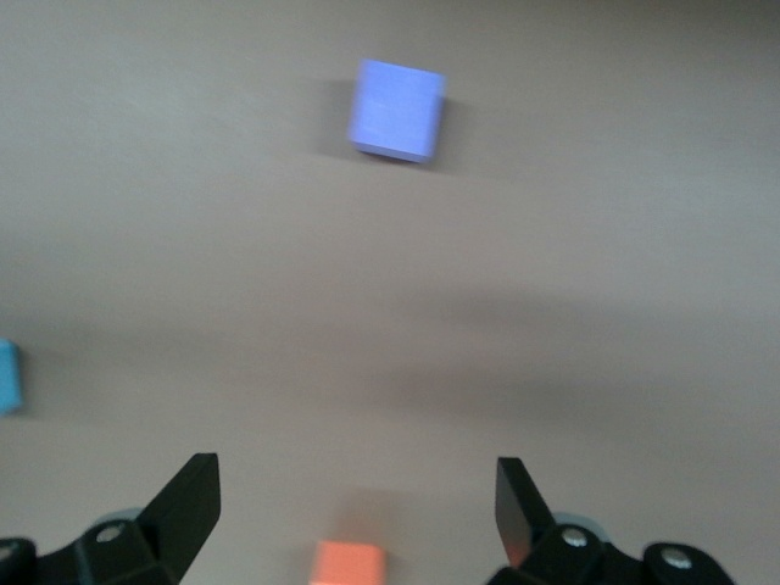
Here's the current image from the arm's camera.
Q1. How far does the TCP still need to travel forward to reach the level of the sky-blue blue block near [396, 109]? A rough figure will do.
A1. Close to 21 centimetres.

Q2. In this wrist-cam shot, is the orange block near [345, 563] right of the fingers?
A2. no

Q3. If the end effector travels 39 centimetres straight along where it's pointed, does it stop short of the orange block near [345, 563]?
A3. no

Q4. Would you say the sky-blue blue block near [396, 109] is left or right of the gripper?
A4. right

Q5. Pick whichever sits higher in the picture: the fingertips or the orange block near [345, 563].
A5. The fingertips are higher in the picture.

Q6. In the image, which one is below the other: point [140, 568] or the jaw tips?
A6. Point [140, 568] appears below the jaw tips in the image.

